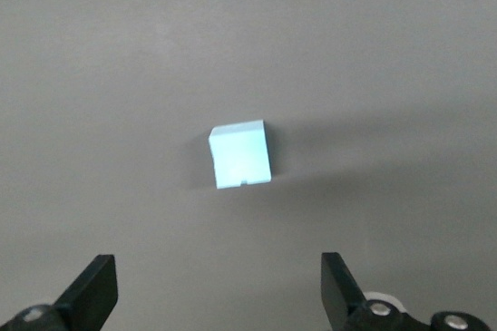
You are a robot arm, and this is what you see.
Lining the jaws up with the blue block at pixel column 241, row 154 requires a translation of 1 centimeter to the right and 3 centimeters up.
